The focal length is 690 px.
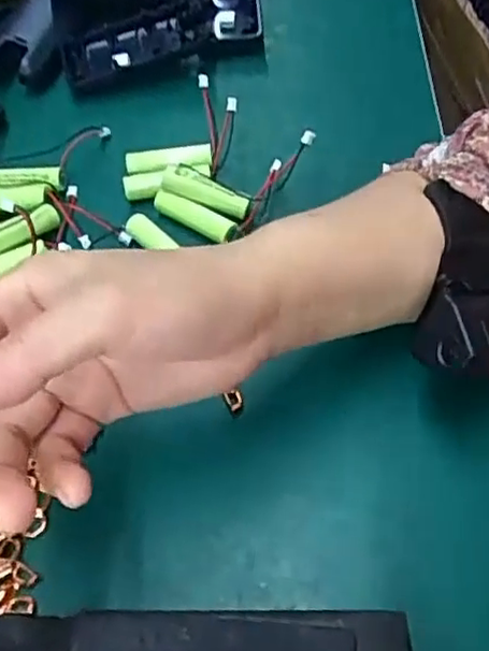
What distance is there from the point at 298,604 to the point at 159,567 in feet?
0.203

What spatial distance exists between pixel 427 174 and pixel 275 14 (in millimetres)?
233

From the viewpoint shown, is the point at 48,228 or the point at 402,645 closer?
the point at 402,645

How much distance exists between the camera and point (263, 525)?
30.6cm

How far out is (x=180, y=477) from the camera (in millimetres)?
322

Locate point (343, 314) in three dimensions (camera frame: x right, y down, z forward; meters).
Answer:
(0.042, -0.005, 0.291)

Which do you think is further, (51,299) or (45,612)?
(45,612)

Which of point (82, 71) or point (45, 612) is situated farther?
point (82, 71)

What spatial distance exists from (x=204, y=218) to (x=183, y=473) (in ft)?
0.468

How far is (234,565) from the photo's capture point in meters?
0.298

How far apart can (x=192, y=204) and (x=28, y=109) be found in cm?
15.6

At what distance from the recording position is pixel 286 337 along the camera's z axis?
278 mm

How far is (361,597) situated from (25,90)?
1.247 feet

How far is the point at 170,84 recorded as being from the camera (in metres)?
0.462

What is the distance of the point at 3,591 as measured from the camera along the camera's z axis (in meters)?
0.297

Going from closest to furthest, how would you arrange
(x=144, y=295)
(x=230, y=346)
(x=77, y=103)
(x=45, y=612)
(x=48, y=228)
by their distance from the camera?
1. (x=144, y=295)
2. (x=230, y=346)
3. (x=45, y=612)
4. (x=48, y=228)
5. (x=77, y=103)

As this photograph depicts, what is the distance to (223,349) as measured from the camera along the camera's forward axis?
0.845 feet

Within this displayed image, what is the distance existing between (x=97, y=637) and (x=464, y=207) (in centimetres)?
22.7

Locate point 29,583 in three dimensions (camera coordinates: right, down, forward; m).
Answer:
(-0.091, 0.110, 0.299)

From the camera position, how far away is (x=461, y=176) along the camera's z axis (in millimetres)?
301

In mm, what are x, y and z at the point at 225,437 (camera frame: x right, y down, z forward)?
(-9, 54, 330)

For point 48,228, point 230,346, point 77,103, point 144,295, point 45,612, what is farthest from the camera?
point 77,103

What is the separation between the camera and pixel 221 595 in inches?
11.53
